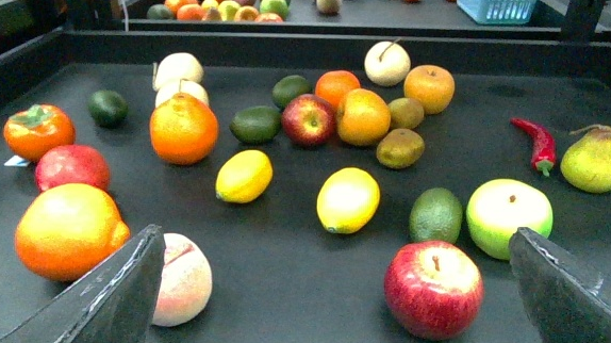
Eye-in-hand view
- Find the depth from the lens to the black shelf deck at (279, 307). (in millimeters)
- 410 millimeters
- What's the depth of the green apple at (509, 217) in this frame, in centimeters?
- 43.2 centimeters
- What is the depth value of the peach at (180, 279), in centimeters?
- 35.9 centimeters
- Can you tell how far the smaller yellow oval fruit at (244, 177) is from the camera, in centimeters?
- 53.0 centimeters
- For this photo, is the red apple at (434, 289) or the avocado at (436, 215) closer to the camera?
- the red apple
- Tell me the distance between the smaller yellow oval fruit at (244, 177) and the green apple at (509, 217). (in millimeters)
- 302 millimeters
